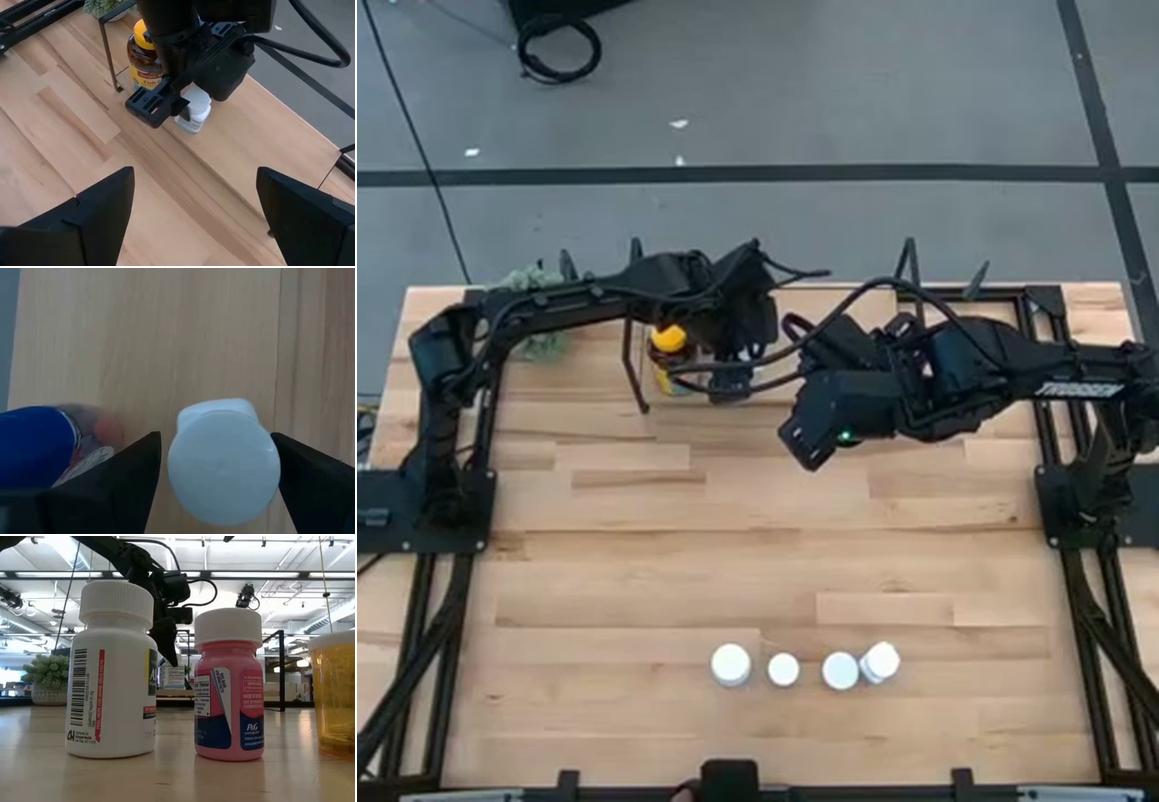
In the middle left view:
tool tip to the white-capped bottle at (223, 461), distance please
Measure in cm. Roughly is fine. Say it as you would aloud.
Answer: Three centimetres.
distance camera the blue bottle at (16, 445)
Measure in cm. Roughly is fine. Say it as you would aloud.
Answer: Nine centimetres.
Relative to my fingertips, how far to the side is the blue bottle at (16, 445), in cm? Roughly is fine. Say it as you would aloud.
Answer: Left: eight centimetres.
